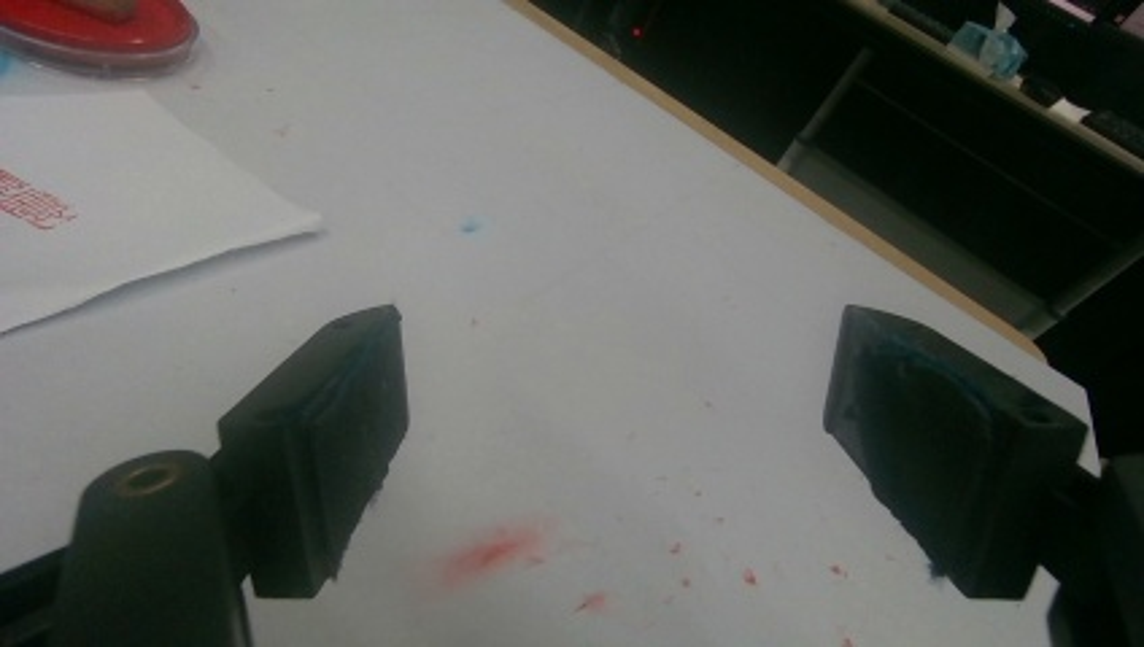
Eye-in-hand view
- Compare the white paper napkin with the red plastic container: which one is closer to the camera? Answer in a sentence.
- Depth-wise, of the white paper napkin and the red plastic container, the nearer is the white paper napkin.
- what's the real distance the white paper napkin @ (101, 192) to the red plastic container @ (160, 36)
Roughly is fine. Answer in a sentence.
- The segment joining the white paper napkin @ (101, 192) and the red plastic container @ (160, 36) has a length of 10 cm.
